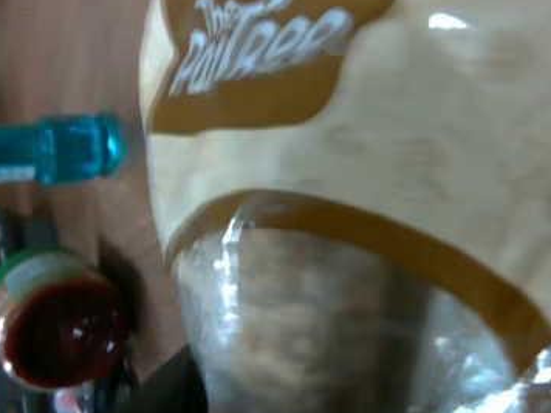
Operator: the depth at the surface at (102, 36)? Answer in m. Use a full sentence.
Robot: The surface at (102, 36) has a depth from the camera of 0.273 meters.
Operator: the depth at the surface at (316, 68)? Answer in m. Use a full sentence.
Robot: The surface at (316, 68) has a depth from the camera of 0.118 meters.
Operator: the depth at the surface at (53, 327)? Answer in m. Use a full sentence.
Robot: The surface at (53, 327) has a depth from the camera of 0.280 meters.
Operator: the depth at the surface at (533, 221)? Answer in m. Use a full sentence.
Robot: The surface at (533, 221) has a depth from the camera of 0.079 meters.
